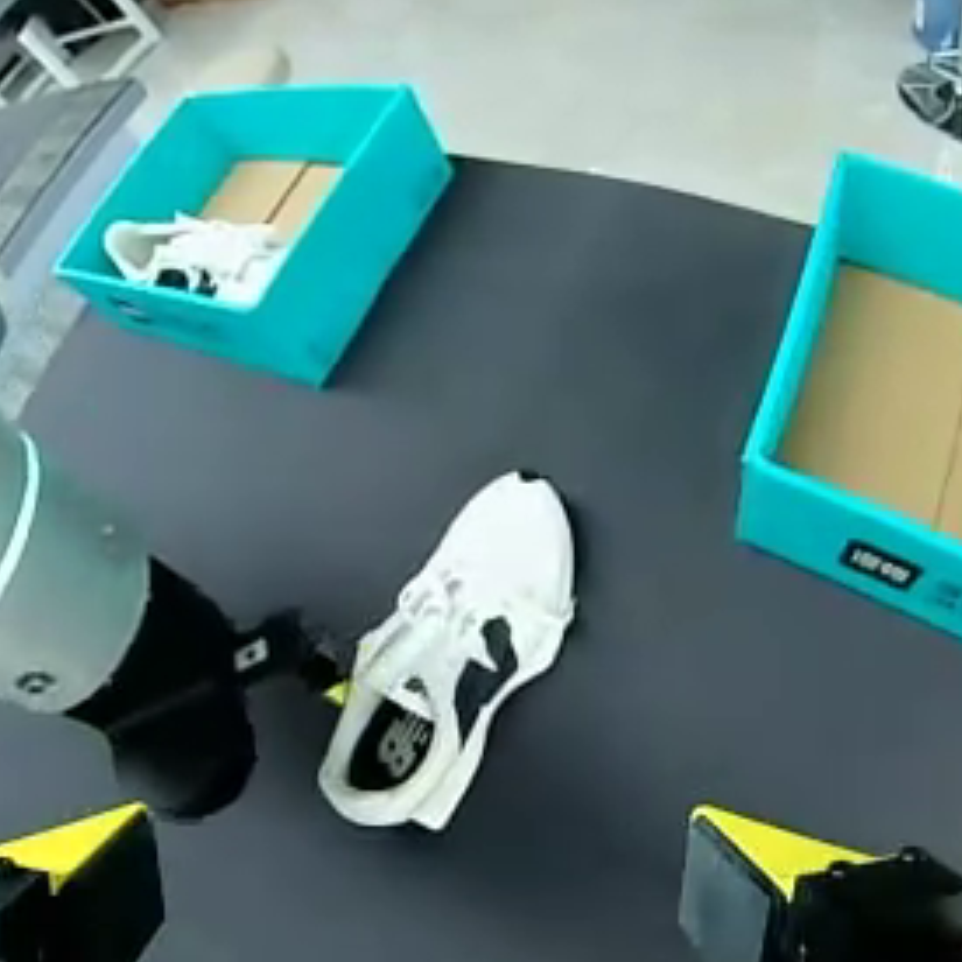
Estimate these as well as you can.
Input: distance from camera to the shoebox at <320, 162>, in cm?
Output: around 83.7 centimetres
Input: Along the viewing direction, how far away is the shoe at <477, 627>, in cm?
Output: around 50.6 centimetres
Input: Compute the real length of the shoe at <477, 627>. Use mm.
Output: around 279 millimetres
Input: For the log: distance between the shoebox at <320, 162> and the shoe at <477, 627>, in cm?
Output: around 66.3 centimetres
